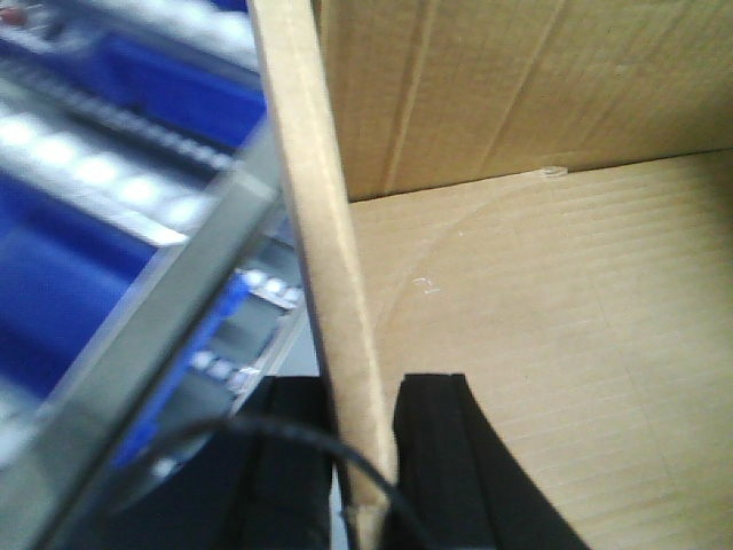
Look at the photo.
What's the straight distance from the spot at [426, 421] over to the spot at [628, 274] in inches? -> I get 10.9 inches.
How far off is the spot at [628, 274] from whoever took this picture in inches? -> Somewhere near 12.7 inches.
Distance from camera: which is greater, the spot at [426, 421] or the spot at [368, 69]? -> I think the spot at [368, 69].
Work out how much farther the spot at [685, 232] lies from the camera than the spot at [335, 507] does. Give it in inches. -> I'd say 9.7 inches.
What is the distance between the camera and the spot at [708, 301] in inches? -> The depth is 12.6 inches.
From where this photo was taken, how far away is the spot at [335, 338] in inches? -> Roughly 3.4 inches.
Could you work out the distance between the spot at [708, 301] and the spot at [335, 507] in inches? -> Close to 12.1 inches.
